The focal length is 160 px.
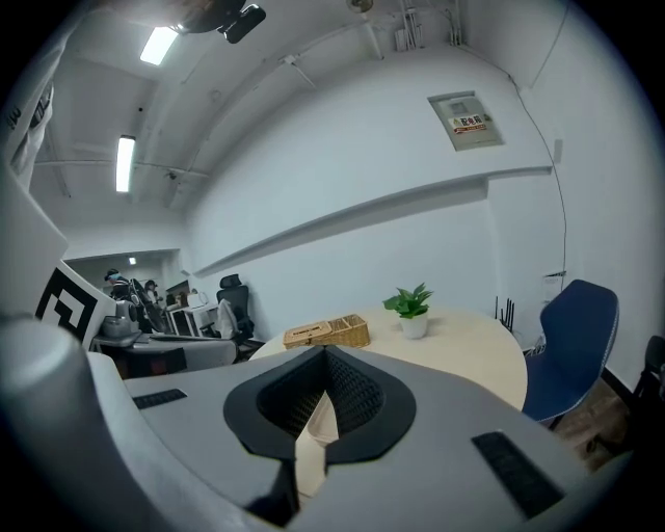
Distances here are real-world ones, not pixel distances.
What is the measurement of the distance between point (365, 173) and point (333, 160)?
316 mm

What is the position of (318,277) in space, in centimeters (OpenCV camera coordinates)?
(-11.7, 11.3, 151.3)

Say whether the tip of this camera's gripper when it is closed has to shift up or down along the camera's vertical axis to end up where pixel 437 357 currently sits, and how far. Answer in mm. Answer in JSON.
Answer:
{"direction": "down", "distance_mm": 204}

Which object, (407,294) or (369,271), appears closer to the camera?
(407,294)

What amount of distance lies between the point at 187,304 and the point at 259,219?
3519 mm

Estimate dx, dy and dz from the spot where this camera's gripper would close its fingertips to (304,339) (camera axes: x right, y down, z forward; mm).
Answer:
(-76, 184, 374)

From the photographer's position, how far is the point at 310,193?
130.3cm

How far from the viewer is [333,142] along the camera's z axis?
1.150 m

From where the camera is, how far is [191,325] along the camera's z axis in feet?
7.779

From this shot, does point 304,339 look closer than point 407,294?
Yes

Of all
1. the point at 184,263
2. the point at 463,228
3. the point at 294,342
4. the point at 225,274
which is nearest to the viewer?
the point at 294,342

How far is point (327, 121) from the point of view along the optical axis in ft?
3.741

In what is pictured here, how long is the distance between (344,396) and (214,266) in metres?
3.177

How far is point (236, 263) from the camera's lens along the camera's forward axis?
2.131 metres

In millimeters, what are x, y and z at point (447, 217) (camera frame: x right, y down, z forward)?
(855, -357, 975)

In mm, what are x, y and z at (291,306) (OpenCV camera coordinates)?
(-441, 449, 1720)

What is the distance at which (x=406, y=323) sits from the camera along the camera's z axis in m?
0.484

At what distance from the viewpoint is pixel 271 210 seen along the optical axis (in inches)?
59.98

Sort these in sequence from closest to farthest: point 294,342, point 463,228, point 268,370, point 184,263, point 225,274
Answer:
point 268,370 → point 294,342 → point 463,228 → point 225,274 → point 184,263

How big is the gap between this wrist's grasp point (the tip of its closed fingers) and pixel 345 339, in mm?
453

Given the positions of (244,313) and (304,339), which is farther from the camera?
(244,313)

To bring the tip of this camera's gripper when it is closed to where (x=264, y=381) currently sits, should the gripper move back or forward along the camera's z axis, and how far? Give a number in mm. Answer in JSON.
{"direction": "back", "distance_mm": 50}

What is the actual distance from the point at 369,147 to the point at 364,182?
0.301 meters

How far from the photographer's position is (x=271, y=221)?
1.538 meters

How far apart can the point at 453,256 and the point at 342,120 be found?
1.450m

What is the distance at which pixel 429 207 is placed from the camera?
3.359 ft

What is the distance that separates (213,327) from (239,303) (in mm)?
486
